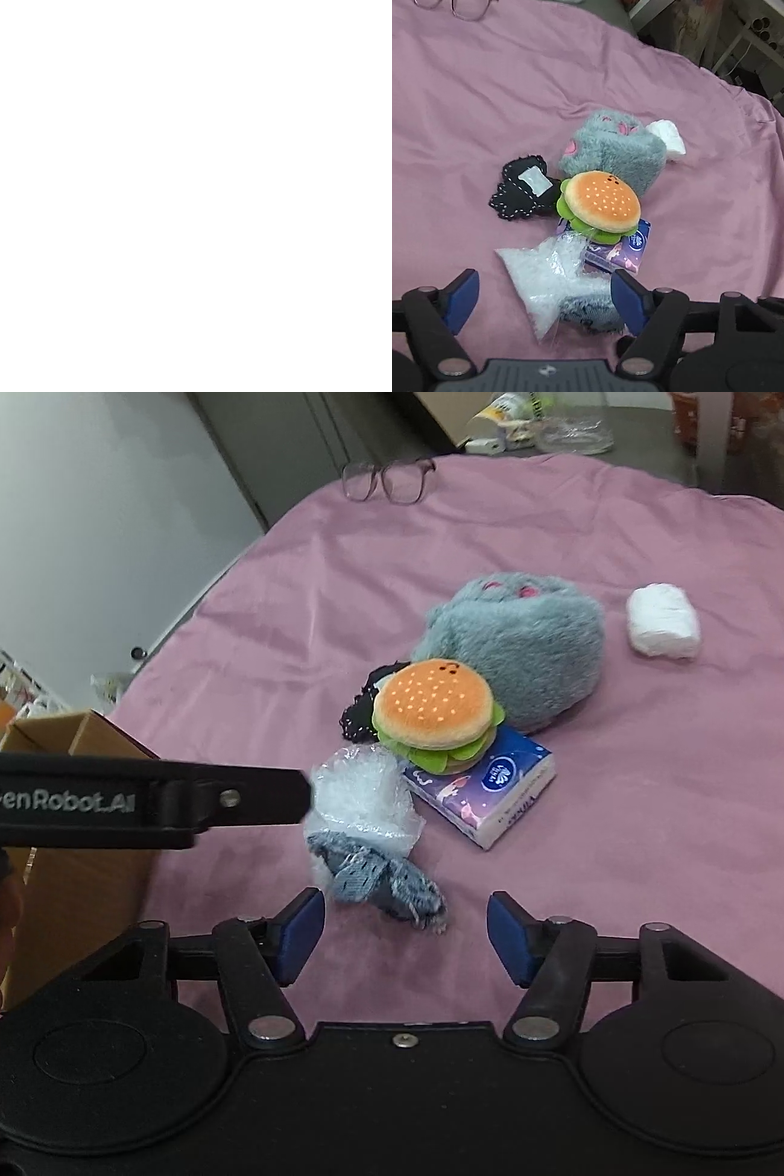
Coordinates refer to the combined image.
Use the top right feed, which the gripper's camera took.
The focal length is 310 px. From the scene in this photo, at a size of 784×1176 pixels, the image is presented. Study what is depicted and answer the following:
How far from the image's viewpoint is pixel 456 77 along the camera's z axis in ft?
0.988

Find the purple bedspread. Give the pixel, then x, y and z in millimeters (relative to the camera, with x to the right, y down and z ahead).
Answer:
(402, 122), at (-174, -71, 253)

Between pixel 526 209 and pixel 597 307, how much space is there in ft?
0.340

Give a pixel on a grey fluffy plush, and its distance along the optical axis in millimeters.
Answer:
[612, 146], 249 millimeters

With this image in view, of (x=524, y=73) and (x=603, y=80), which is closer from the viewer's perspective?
(x=524, y=73)

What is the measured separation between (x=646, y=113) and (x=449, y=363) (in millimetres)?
374

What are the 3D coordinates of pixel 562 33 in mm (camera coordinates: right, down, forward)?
(-31, -239, 414)

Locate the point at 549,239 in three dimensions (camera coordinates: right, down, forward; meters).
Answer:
(-0.027, 0.030, 0.218)

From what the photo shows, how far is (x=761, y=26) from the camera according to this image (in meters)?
0.735

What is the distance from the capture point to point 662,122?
350mm

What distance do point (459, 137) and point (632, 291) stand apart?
8.84 inches

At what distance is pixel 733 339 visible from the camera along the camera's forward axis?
6.7 cm

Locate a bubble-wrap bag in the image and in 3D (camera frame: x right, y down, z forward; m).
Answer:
[550, 277], at (-0.024, 0.055, 0.204)

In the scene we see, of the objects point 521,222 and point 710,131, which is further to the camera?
point 710,131

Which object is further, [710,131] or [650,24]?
[650,24]

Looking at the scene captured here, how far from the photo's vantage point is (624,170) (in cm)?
25.3

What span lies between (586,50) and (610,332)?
1.199 feet

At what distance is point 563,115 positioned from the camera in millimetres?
330

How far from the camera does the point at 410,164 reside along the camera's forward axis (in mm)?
238

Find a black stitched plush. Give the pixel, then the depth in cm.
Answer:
(519,194), 25.3 cm

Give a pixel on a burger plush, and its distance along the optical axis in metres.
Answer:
(601, 201), 0.226 metres

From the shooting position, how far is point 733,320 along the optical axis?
7.8cm
